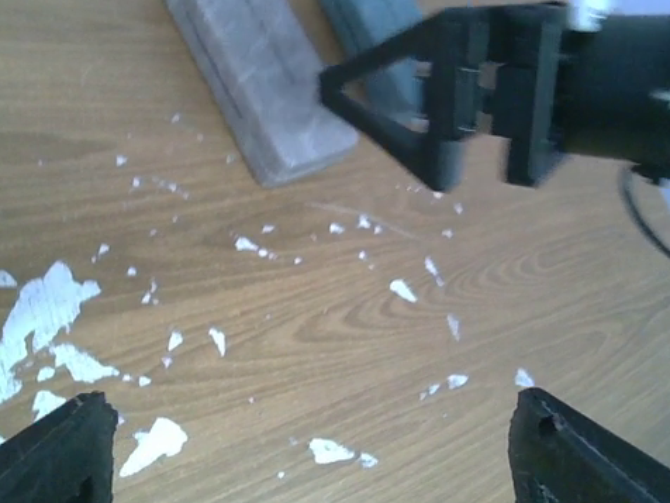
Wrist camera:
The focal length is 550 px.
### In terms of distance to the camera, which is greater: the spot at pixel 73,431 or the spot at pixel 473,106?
The spot at pixel 473,106

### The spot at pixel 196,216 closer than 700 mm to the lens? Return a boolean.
True

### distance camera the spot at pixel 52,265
Roughly 260 mm

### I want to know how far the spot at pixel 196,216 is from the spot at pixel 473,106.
Roughly 172 mm

